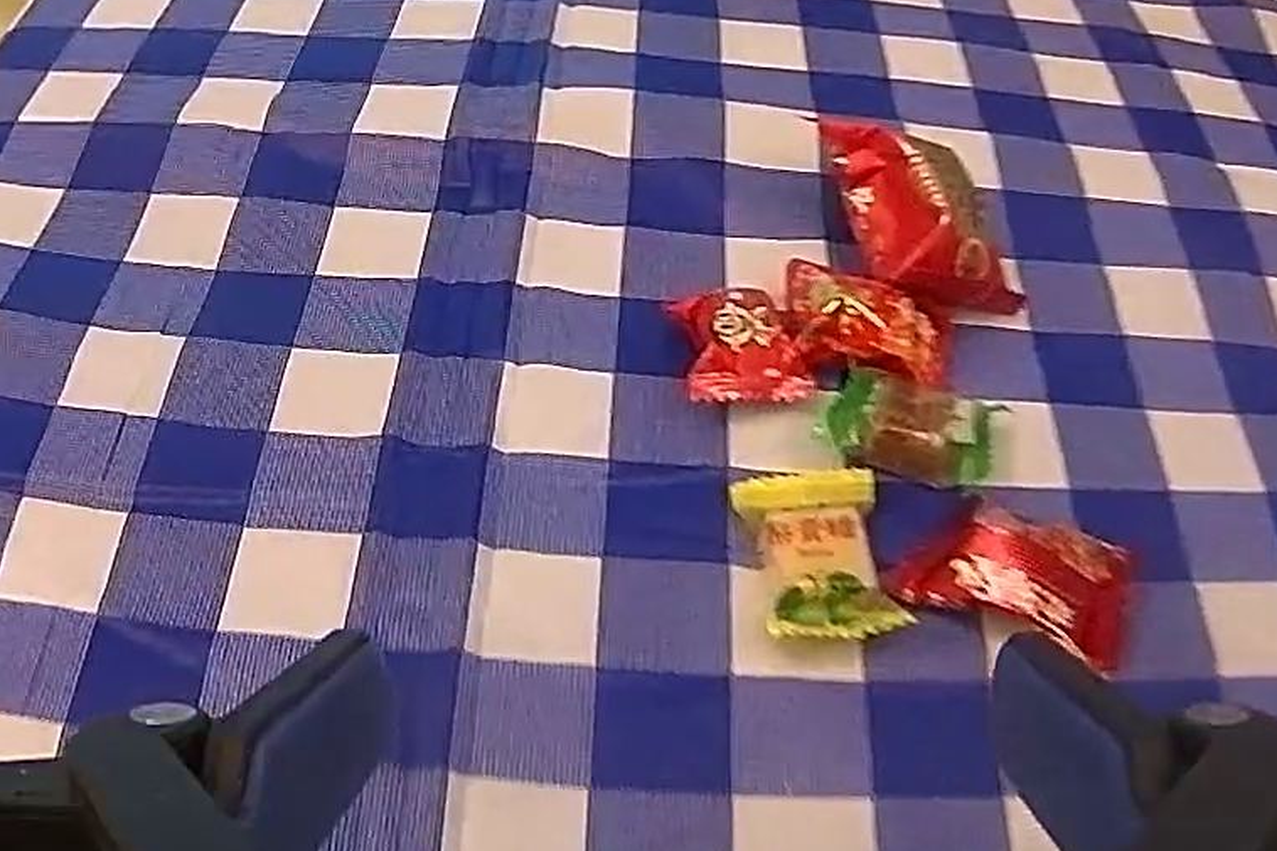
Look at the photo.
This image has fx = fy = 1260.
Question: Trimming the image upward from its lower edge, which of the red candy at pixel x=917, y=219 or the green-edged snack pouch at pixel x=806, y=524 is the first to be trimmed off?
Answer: The green-edged snack pouch.

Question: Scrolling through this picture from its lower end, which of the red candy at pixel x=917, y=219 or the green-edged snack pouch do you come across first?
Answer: The green-edged snack pouch.

